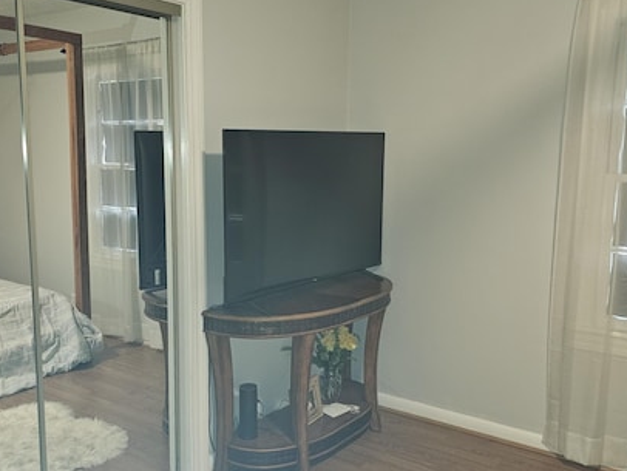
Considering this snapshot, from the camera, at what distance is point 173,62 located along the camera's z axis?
283cm

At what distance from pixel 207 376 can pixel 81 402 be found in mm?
587

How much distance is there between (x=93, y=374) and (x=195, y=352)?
1.50 feet

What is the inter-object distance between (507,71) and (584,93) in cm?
41

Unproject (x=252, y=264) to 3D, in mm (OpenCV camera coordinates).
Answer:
(-271, 130, 2935)

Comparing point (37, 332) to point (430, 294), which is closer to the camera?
point (37, 332)

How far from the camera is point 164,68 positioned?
2.82 m

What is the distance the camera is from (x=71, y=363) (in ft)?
8.55

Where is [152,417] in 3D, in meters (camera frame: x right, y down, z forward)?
(-0.74, 0.84, 3.02)

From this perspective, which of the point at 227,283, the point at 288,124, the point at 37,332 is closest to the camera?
the point at 37,332

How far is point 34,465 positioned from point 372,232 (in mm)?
2041

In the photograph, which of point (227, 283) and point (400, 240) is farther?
point (400, 240)

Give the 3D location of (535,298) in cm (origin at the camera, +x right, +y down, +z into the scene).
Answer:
(111, 32, 344)

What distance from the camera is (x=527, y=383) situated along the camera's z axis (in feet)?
11.5

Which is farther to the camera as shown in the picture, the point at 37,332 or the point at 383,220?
the point at 383,220

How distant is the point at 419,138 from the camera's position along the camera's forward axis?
3714 mm

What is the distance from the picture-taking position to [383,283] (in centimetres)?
354

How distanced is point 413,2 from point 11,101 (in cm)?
225

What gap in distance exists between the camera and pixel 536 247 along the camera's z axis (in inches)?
134

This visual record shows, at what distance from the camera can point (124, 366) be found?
2856mm

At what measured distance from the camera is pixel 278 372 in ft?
11.8

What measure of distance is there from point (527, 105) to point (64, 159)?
221 centimetres

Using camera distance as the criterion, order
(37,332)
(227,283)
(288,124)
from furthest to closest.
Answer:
(288,124), (227,283), (37,332)
